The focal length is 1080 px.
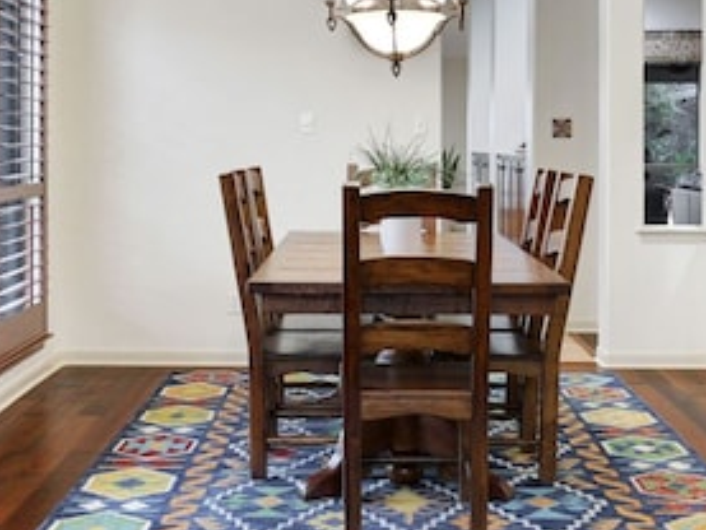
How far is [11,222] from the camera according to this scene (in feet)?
16.1

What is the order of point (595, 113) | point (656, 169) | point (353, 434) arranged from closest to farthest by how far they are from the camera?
point (353, 434) < point (595, 113) < point (656, 169)

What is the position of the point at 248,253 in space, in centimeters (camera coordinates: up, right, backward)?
(5, -37, -386)

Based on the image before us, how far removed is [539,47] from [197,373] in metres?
3.10

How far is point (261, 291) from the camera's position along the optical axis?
333 centimetres

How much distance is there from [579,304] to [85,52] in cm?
344

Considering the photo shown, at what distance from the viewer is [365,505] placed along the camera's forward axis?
3.52m

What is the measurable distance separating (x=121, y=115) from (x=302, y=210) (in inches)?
41.3

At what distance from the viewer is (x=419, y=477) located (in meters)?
3.76

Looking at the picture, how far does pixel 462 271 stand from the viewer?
3.00 meters

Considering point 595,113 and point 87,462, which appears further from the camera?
point 595,113

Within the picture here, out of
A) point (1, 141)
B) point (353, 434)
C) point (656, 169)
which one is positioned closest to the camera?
point (353, 434)

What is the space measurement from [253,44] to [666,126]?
225 inches

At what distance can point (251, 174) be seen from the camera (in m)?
4.50

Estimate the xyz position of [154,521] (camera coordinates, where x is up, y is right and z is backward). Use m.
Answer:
(-0.76, -0.60, -3.37)

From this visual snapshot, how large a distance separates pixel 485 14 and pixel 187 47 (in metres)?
3.77

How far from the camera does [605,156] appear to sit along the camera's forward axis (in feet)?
18.2

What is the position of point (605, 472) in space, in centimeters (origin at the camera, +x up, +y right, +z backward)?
(-71, 87, -385)

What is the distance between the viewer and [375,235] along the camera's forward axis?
4.48 meters

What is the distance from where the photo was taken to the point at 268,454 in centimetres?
410

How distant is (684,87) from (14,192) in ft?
23.3

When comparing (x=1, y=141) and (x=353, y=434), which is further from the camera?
(x=1, y=141)

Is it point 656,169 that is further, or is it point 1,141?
point 656,169
